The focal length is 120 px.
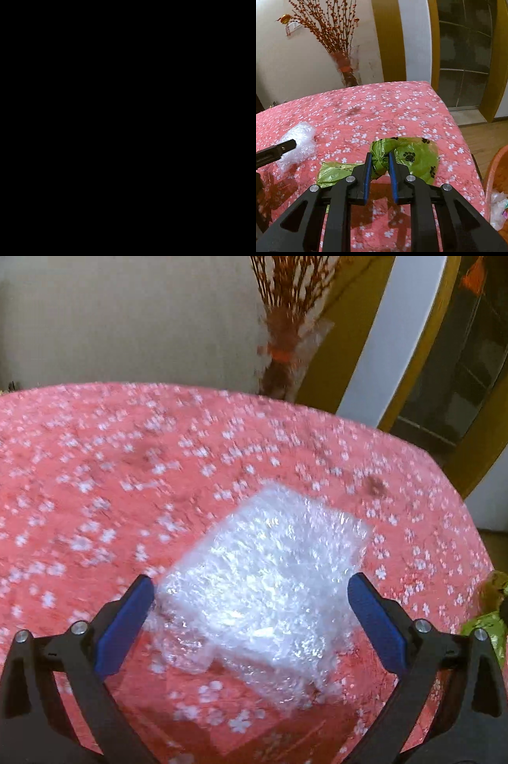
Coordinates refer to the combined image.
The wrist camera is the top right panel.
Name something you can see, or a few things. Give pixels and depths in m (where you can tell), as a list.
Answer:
- wooden floor [484, 136]
- green paw-print bag [406, 157]: 0.122 m

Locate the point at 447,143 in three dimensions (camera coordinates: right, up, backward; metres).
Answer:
(0.113, -0.030, -0.181)

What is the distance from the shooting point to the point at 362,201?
0.061 meters

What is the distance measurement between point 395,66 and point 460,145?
70.9cm

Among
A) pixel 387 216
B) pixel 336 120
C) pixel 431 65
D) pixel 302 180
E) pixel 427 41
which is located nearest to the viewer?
pixel 387 216

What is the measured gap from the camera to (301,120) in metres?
0.290

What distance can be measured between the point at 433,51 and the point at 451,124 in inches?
27.38

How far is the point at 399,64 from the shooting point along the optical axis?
721 mm

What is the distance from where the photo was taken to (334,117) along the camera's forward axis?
27.6 centimetres

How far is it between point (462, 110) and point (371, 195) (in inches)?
64.98

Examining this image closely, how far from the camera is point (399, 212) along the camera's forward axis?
11.7cm

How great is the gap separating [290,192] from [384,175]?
6.68 inches

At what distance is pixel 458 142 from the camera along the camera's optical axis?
0.178 metres

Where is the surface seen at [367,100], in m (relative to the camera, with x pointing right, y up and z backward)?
(-0.039, 0.068, -0.313)

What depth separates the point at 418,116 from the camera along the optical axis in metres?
0.242

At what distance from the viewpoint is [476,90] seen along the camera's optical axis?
1.124m

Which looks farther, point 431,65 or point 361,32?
point 431,65

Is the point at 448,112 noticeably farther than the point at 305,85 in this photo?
No
